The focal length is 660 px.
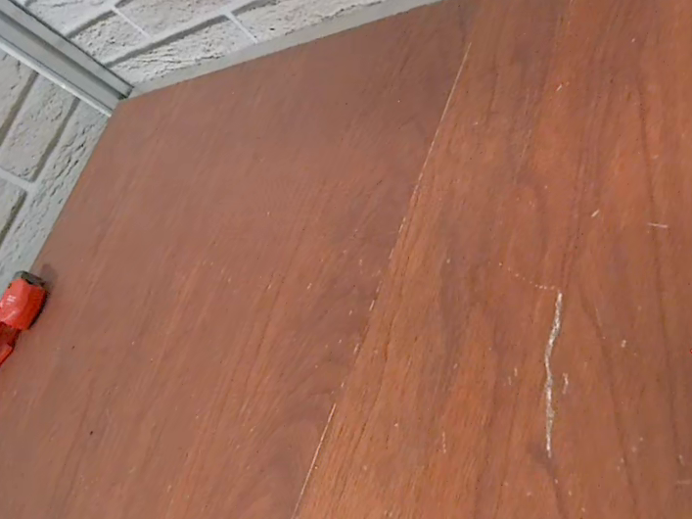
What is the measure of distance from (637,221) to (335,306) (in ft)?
0.494

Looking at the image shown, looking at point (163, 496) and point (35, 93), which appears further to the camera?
point (35, 93)

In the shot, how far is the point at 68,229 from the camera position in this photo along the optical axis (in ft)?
2.183

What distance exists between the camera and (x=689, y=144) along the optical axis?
21.2 centimetres

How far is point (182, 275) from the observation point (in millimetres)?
451

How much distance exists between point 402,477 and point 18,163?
26.27 inches

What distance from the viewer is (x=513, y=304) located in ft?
0.783

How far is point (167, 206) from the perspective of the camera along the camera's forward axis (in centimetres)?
51.9

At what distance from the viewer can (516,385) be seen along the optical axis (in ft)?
0.731

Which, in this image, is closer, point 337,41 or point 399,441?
point 399,441

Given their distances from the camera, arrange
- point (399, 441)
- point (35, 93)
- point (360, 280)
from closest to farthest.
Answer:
point (399, 441)
point (360, 280)
point (35, 93)

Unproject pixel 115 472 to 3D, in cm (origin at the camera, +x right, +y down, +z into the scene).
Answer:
(-12.7, 11.3, 40.0)

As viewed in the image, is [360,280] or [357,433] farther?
[360,280]

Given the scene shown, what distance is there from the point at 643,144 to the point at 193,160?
37.3 cm

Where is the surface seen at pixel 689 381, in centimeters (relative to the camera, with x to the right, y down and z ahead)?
(9.9, 3.3, 17.9)

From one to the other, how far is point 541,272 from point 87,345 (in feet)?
1.247

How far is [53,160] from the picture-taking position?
2.603ft

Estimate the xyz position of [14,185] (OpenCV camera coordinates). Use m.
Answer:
(-0.351, -0.076, 0.771)

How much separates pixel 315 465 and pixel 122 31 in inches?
21.37

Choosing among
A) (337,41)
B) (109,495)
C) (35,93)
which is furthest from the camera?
(35,93)

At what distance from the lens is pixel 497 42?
31.3 cm

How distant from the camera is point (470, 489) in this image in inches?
8.64

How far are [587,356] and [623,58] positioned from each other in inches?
4.64
